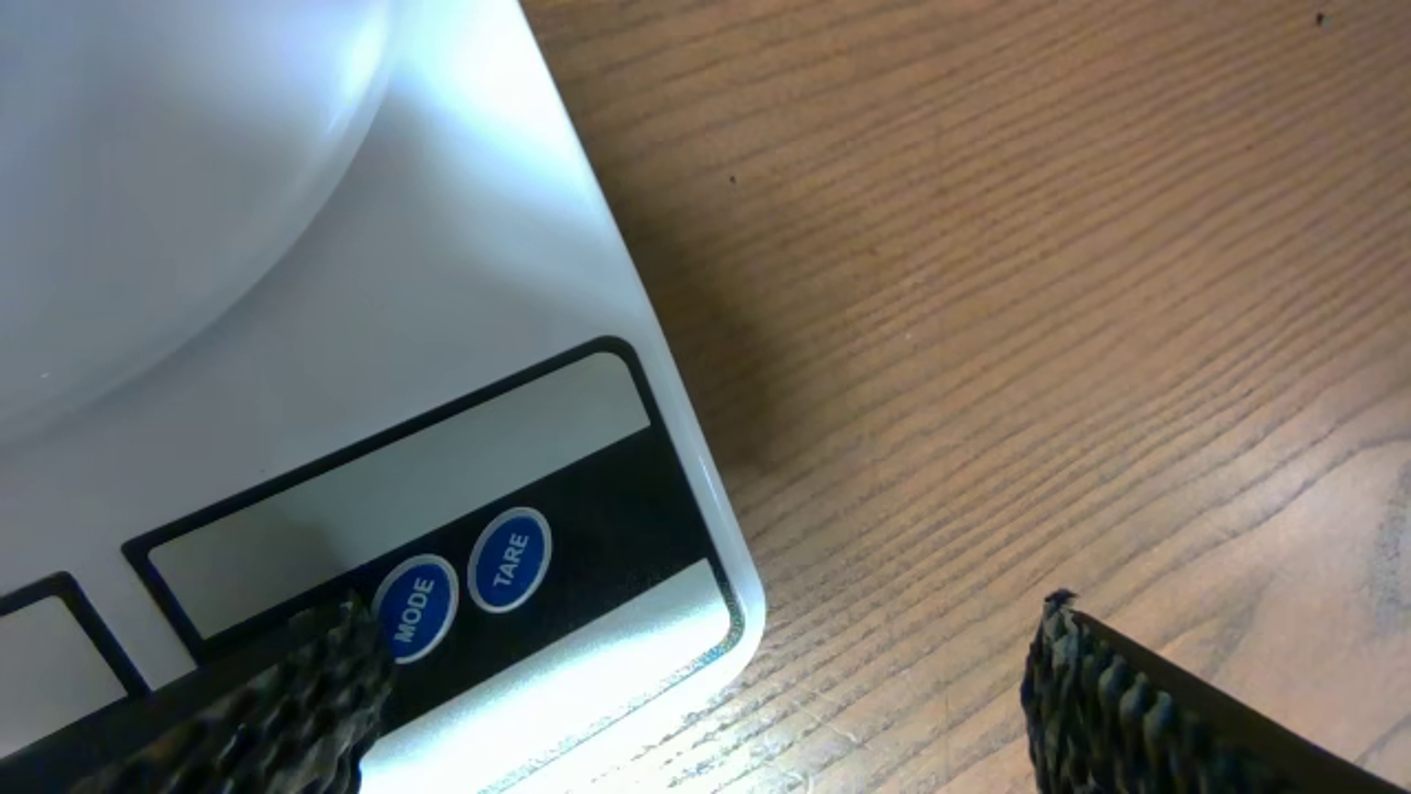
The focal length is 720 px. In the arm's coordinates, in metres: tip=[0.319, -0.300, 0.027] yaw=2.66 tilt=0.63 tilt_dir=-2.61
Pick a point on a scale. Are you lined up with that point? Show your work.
Scale: at (508, 309)
Spot straight below the gripper: (663, 619)
Error right in the picture: about -0.025 m
Error up in the picture: about 0.046 m
Picture right, in the arm's axes = (cos(yaw), sin(yaw)) = (cos(2.66), sin(2.66)) = (-0.886, 0.463)
Picture up, in the arm's axes = (-sin(yaw), cos(yaw)) = (-0.463, -0.886)
Move = error right * picture right + error up * picture up = -0.025 * (-0.886, 0.463) + 0.046 * (-0.463, -0.886) = (0.001, -0.052) m
New position = tip + move = (0.319, -0.300) + (0.001, -0.052) = (0.320, -0.352) m
Distance to move = sqrt(0.001^2 + (-0.052)^2) = 0.052 m
Lined up (within 0.02 m)? 0.052 >= 0.02, so no
